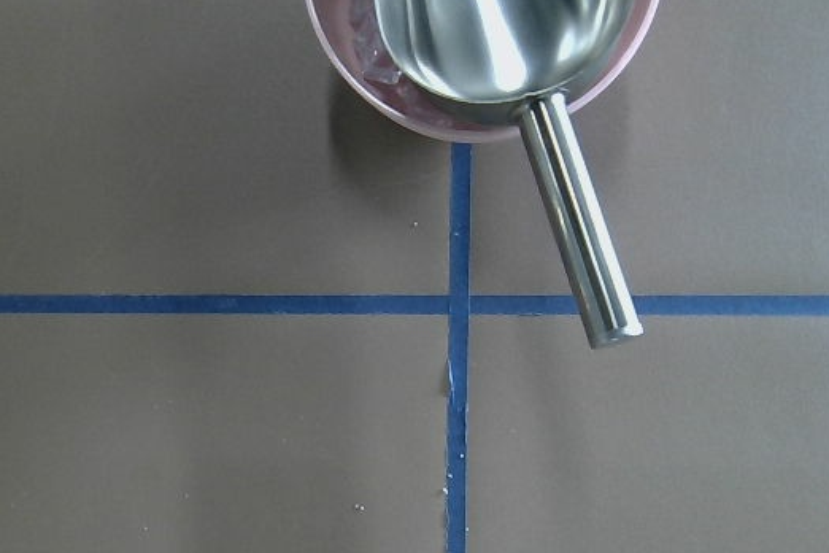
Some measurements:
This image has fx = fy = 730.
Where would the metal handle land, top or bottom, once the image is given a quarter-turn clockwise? bottom
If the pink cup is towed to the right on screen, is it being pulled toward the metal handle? yes
